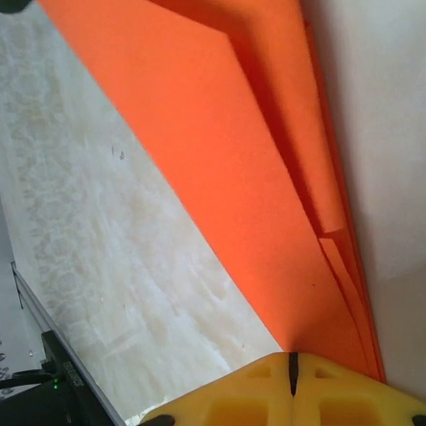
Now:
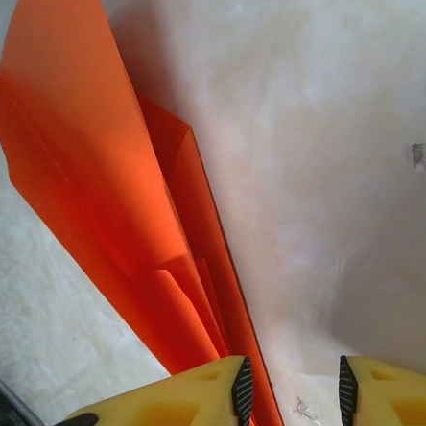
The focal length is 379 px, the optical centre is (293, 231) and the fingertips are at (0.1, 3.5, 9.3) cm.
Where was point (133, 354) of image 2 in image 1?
[190, 339]
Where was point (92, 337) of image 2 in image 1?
[142, 308]
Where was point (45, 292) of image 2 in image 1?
[96, 250]
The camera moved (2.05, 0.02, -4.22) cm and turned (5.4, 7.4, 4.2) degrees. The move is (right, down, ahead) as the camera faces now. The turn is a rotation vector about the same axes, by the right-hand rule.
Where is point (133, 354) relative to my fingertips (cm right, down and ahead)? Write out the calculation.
Match in image 1: (190, 339)
Lens distortion: small
Corrected for the turn = (190, 339) rotated by (-5.4, -7.4, -4.2) degrees = (141, 395)
Parallax in y = 395 - 354 = 41 px
Pixels from centre = 395 - 231 = 164 px
Depth = (focal length * move down - pixels from centre * move ahead) / parallax = (379 * 0.02 - 164 * (-4.22)) / 41 = (7.58 - (-692.08)) / 41 = 699.66 / 41 = 17.1 cm
Right of the camera = (x - centre x) * depth / focal length = (133 - 293) * 17.1 / 379 = -7.2 cm
Down from the camera = (y - centre y) * depth / focal length = (354 - 231) * 17.1 / 379 = 5.5 cm
From the fingertips = (right, down, depth) - fingertips = (-7.2, 5.5, 17.1) - (0.1, 3.5, 9.3) = (-7.3, 2.0, 7.8) cm
Between the fingers? no
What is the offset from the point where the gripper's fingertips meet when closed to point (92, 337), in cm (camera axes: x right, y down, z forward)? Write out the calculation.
Match in image 1: (142, 308)
Lens distortion: small
Corrected for the turn = (142, 308) rotated by (-5.4, -7.4, -4.2) degrees = (85, 366)
Parallax in y = 366 - 337 = 29 px
Pixels from centre = 366 - 231 = 135 px
Depth = (focal length * move down - pixels from centre * move ahead) / parallax = (379 * 0.02 - 135 * (-4.22)) / 29 = (7.58 - (-569.7)) / 29 = 577.28 / 29 = 19.9 cm
Right of the camera: about -10.7 cm
Down from the camera: about 5.6 cm
From the fingertips = (right, down, depth) - fingertips = (-10.7, 5.6, 19.9) - (0.1, 3.5, 9.3) = (-10.8, 2.1, 10.6) cm
Between the fingers? no
